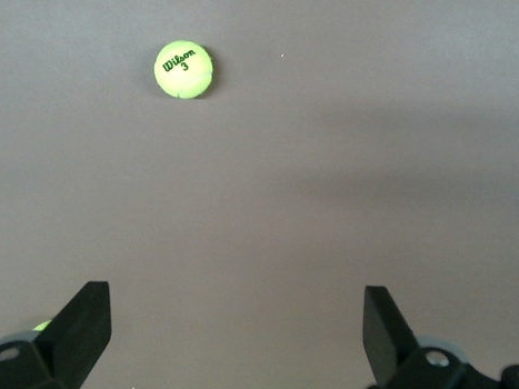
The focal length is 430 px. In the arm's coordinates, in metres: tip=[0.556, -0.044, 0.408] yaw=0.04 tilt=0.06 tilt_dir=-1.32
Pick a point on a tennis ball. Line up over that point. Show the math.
Tennis ball: pixel (183, 65)
Where the gripper would land: (253, 149)
Gap right in the image ≈ -0.077 m
Gap up in the image ≈ 0.109 m
Image right, in the arm's axes = (cos(yaw), sin(yaw)) = (cos(0.04), sin(0.04)) = (0.999, 0.040)
Image up, in the arm's axes = (-sin(yaw), cos(yaw)) = (-0.040, 0.999)
Move = gap right · image right + gap up · image up = -0.077 · (0.999, 0.040) + 0.109 · (-0.040, 0.999) = (-0.081, 0.106) m
New position = tip + move = (0.556, -0.044) + (-0.081, 0.106) = (0.475, 0.062) m
Length of the move = √((-0.081)² + 0.106²) = 0.133 m
Lined up before the move (within 0.02 m)? 0.133 ≥ 0.02, so no
